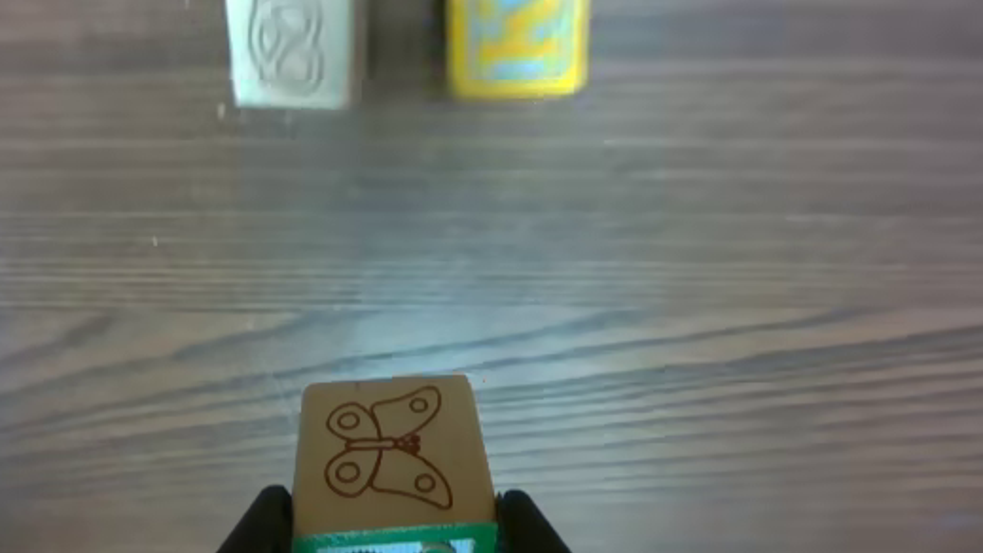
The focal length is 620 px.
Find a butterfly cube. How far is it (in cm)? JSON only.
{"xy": [391, 445], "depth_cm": 9.7}
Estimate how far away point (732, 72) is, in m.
0.170
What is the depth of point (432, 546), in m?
0.087
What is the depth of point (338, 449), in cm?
9.7
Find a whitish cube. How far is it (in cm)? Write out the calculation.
Pixel: (296, 38)
Opposite edges: (228, 35), (364, 35)
Size in the image = 364 - 228 = 136 px
Physical size ≈ 3.2 cm
Distance = focal length · physical size / size in the image = 620 · 3.2 / 136 = 14.6 cm
